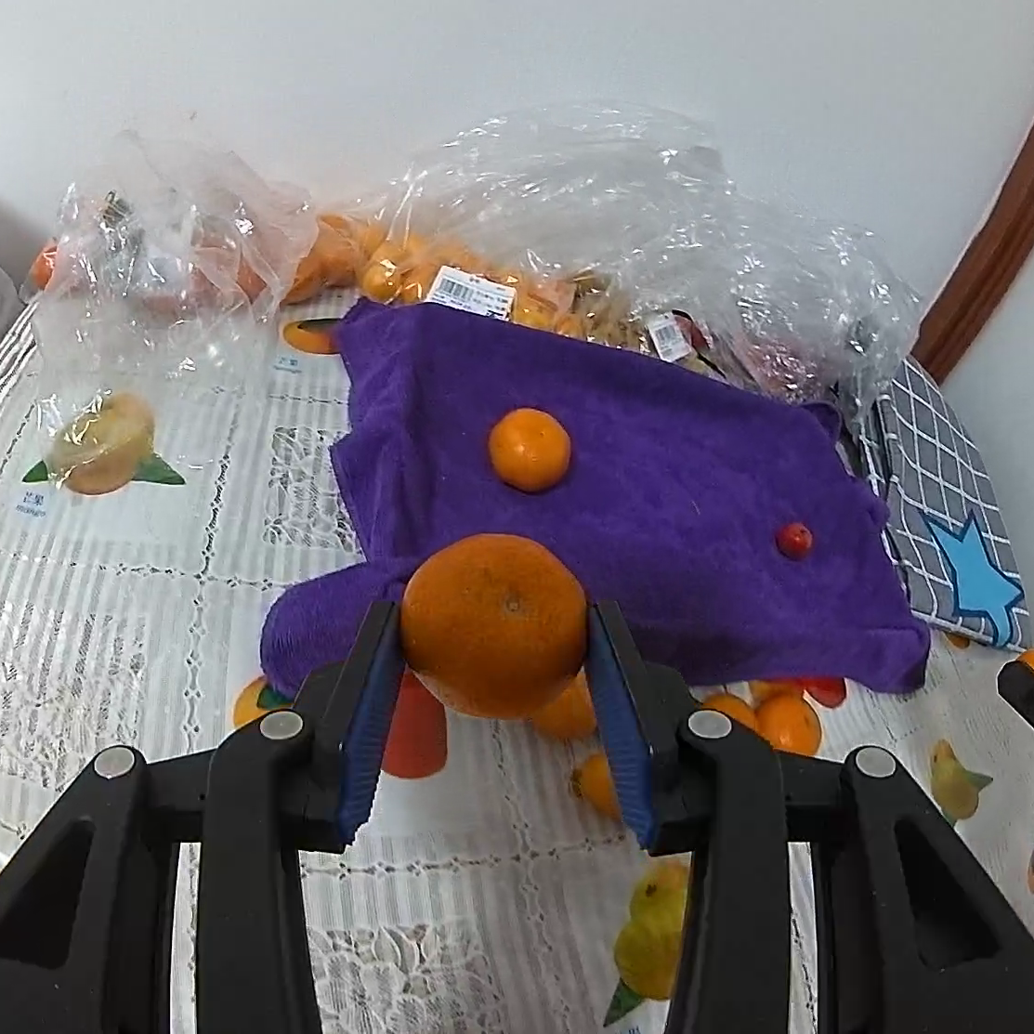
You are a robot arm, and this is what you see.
Query: Turn this photo 90° to the right: does the small orange at (526, 444) end up above or below the blue star?
A. below B. above
Result: B. above
Query: Towing the blue star and the large orange at (490, 612) away from the lens together, is the blue star the trailing one?
A. no B. yes
Result: A. no
Query: With two side-by-side cameras at this spot, which would have the bigger pixel offset between views: the small red fruit at (793, 541) or the large orange at (490, 612)?
A. the small red fruit B. the large orange
Result: B. the large orange
Query: Would the small red fruit at (793, 541) be in the half of this photo touching the neighbouring image if the neighbour went on the right?
A. yes B. no
Result: A. yes
Query: Pulling the blue star to centre it in the picture: is the trailing edge its left or right side?
A. right B. left
Result: A. right
Query: Suppose the small red fruit at (793, 541) gets flicked horizontally so it crosses the whole picture before leaving. Does it go left or right?
A. left B. right
Result: A. left
